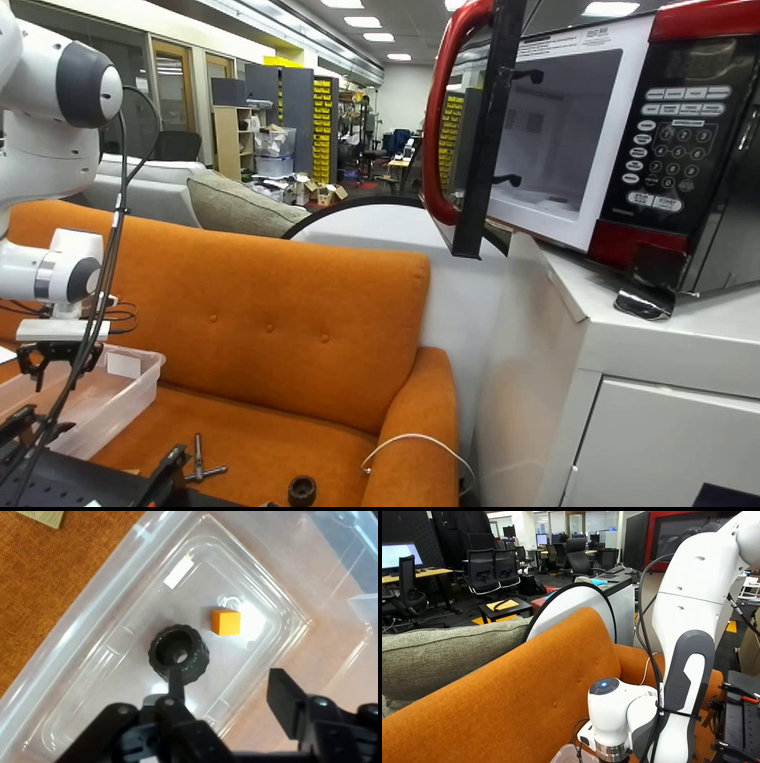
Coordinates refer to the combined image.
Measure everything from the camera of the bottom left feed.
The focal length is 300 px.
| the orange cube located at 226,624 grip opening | 0.032 meters. |
